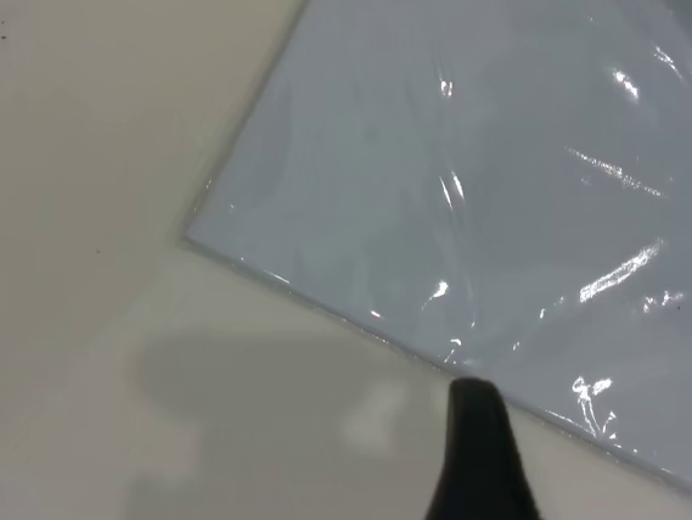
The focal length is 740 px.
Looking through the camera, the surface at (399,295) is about 32.6 centimeters away.
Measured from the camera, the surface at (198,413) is 31.4 centimeters away.
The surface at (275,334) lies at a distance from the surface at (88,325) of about 7.8 centimeters.
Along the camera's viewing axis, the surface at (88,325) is 31.7 centimeters out.
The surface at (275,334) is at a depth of 32.2 centimeters.
